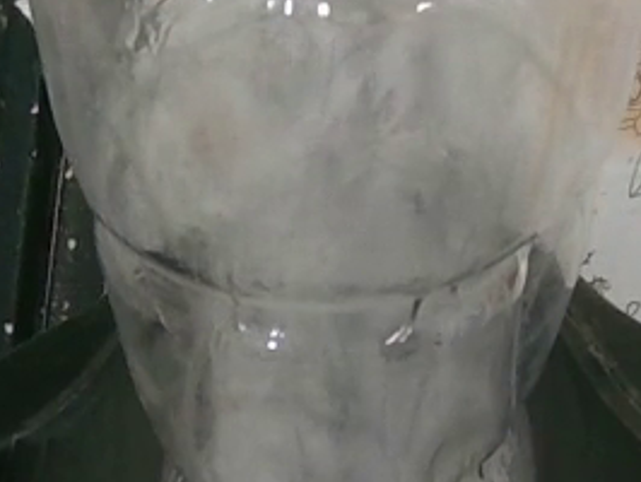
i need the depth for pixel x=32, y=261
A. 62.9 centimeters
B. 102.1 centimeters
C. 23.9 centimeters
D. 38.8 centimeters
C. 23.9 centimeters
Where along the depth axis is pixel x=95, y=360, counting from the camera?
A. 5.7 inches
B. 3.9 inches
B. 3.9 inches
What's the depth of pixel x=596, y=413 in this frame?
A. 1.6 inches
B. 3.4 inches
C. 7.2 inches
B. 3.4 inches
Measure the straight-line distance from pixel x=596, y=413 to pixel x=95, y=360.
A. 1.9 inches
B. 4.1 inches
A. 1.9 inches
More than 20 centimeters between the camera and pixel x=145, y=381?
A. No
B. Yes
A. No
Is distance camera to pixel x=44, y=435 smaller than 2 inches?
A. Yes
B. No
B. No
